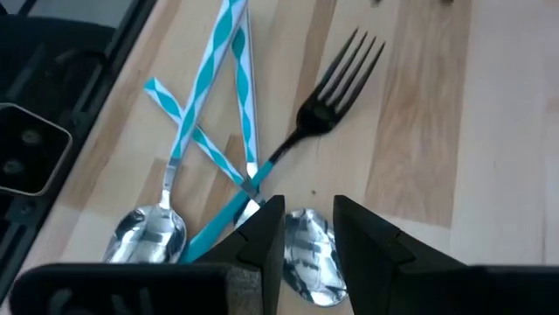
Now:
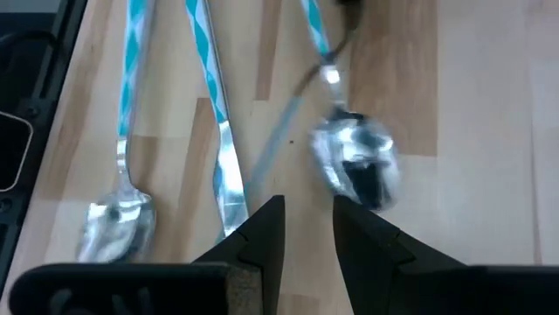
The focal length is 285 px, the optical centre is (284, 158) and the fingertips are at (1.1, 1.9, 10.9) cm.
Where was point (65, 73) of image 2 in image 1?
[108, 92]
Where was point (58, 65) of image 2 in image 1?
[104, 83]
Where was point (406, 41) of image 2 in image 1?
[432, 113]
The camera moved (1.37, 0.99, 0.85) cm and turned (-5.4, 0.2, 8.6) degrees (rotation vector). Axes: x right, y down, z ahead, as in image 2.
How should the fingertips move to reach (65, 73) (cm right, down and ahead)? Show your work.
In image 1: (108, 92)
Lens distortion: small
Without the rotation = (108, 92) rotated by (5.4, -0.2, -8.6) degrees = (93, 91)
Disparity in x = 93 − 65 = 28 px
Pixels from centre = 93 − 284 = -191 px
Depth = (focal length × move right − pixels from centre × move ahead) / disparity = (285 × 1.37 − (-191) × 0.85) / 28 = (390.45 − (-162.35)) / 28 = 552.8 / 28 = 19.7 cm
Right of the camera ≈ -15.4 cm
Down from the camera ≈ -6.0 cm
From the fingertips = (right, down, depth) − fingertips = (-15.4, -6.0, 19.7) − (1.1, 1.9, 10.9) = (-16.5, -7.9, 8.8) cm
Between the fingers? no
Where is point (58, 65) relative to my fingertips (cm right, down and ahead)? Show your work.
In image 1: (104, 83)
Lens distortion: small
Without the rotation = (104, 83) rotated by (5.4, -0.2, -8.6) degrees = (87, 82)
Disparity in x = 87 − 58 = 29 px
Pixels from centre = 87 − 284 = -197 px
Depth = (focal length × move right − pixels from centre × move ahead) / disparity = (285 × 1.37 − (-197) × 0.85) / 29 = (390.45 − (-167.45)) / 29 = 557.9 / 29 = 19.2 cm
Right of the camera ≈ -15.5 cm
Down from the camera ≈ -6.4 cm
From the fingertips = (right, down, depth) − fingertips = (-15.5, -6.4, 19.2) − (1.1, 1.9, 10.9) = (-16.6, -8.3, 8.3) cm
Between the fingers? no
